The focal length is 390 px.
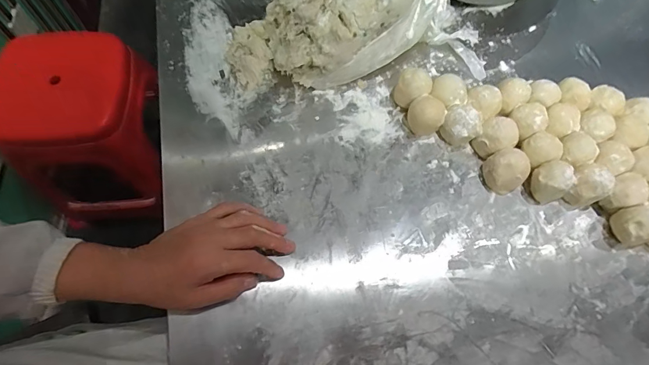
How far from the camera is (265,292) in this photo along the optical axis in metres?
0.41

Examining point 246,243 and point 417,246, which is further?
point 417,246

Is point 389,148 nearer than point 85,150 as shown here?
Yes

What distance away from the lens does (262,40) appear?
511 millimetres

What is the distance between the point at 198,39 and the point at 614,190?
542 millimetres

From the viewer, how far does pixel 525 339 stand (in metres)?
0.41

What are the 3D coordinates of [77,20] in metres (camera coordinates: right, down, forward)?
(-0.816, -0.536, 1.292)

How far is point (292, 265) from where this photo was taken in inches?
16.62

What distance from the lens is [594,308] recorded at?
42.1cm

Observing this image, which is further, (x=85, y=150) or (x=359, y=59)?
(x=85, y=150)

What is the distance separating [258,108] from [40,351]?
0.36m

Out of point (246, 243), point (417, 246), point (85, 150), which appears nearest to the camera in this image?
point (246, 243)

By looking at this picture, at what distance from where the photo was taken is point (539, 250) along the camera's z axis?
440mm

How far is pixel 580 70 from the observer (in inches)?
21.35

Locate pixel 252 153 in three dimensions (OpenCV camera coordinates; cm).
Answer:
(-8.6, -3.5, 46.7)

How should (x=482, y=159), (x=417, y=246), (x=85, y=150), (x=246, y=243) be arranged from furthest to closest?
(x=85, y=150) → (x=482, y=159) → (x=417, y=246) → (x=246, y=243)

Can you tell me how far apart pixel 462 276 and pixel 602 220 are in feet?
0.61

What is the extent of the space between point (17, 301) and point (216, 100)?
0.960ft

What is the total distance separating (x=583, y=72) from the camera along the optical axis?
543 millimetres

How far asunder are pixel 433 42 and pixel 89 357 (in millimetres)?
567

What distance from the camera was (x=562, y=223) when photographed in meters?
0.45

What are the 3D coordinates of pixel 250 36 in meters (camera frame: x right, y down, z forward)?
(-0.095, -0.189, 0.506)

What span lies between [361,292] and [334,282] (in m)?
0.03
